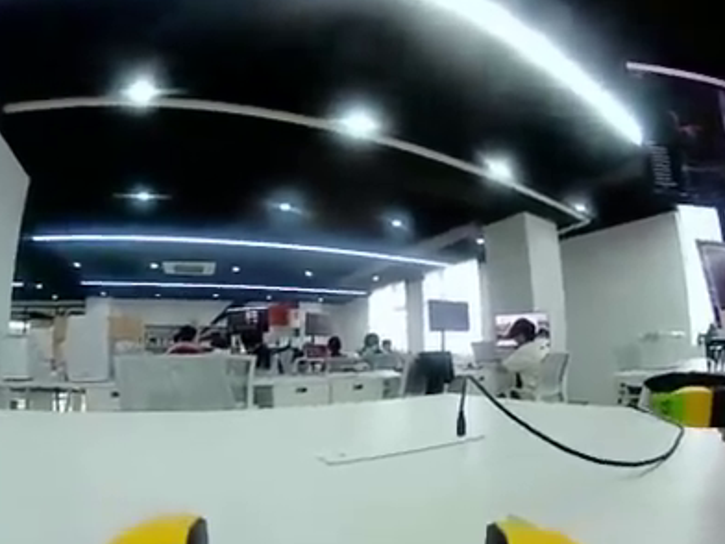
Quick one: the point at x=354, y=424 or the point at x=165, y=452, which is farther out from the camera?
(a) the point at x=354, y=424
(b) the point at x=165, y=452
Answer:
a
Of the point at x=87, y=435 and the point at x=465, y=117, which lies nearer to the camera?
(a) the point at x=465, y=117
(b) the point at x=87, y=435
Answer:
b
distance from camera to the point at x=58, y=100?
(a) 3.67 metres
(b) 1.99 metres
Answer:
b
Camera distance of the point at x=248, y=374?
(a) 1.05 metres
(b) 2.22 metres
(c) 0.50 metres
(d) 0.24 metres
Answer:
b
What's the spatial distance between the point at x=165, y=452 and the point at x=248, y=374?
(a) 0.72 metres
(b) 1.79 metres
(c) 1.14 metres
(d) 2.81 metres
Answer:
b
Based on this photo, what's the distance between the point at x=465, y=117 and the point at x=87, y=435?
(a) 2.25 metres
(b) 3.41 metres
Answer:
b
